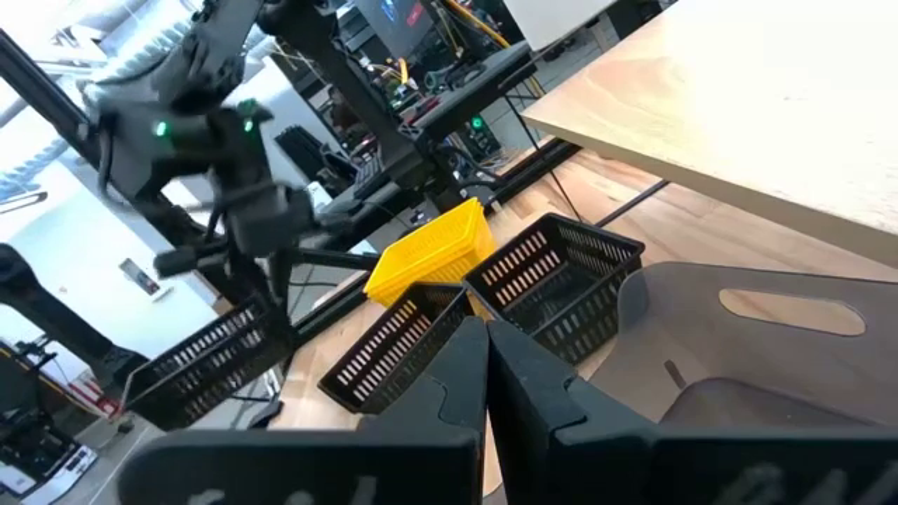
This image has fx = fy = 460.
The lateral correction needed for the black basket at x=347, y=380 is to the left.
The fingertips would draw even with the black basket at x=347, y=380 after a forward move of 0.30 meters.
